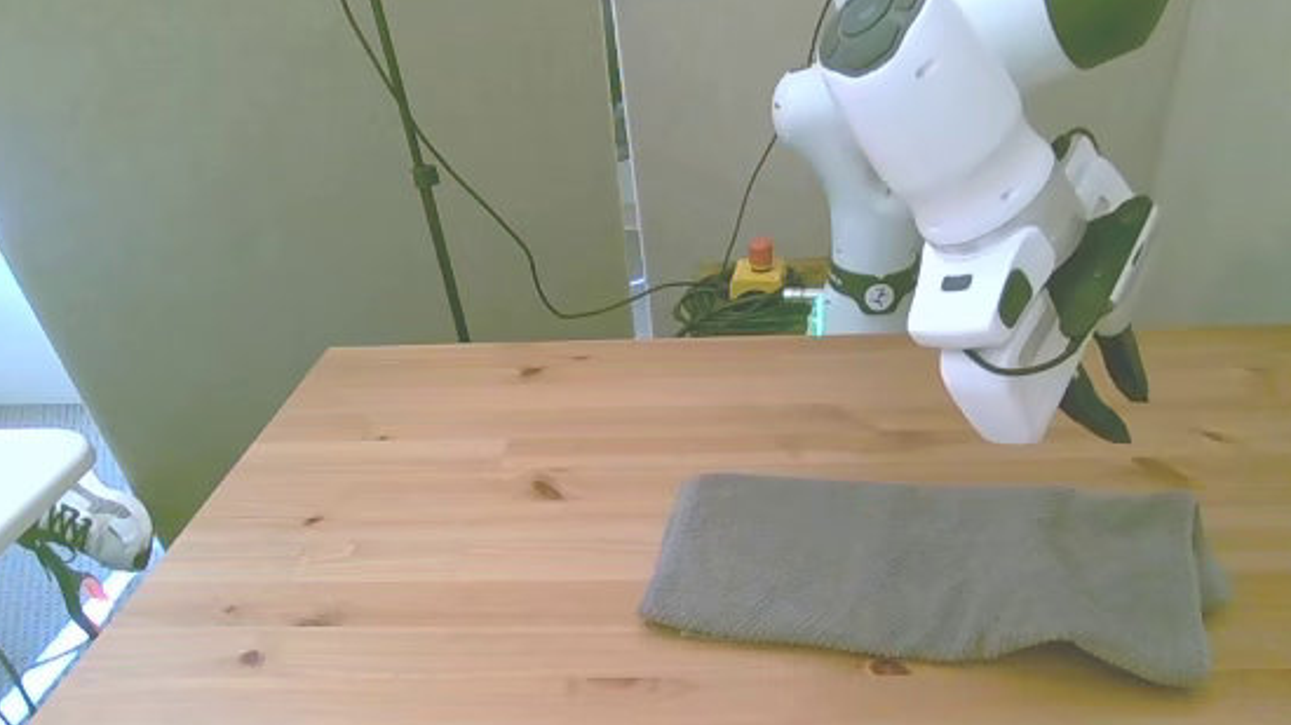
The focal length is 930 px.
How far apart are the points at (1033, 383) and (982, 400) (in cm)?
3.7
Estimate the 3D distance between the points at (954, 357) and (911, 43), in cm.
18.0
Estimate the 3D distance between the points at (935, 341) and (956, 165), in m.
0.102
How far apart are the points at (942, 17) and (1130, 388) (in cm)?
31.8
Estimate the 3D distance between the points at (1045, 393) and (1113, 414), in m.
0.089
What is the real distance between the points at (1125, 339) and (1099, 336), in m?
0.018
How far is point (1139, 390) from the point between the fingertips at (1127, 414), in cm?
1.8
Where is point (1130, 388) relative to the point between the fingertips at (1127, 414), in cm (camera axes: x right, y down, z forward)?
0.2, -1.8, 0.2
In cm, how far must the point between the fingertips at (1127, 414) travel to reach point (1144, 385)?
2.3
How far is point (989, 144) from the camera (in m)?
0.490
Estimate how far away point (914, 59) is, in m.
0.464
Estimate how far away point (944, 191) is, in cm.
50.7
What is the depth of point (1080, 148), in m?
0.601
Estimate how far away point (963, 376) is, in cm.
54.6
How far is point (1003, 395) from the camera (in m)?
0.536
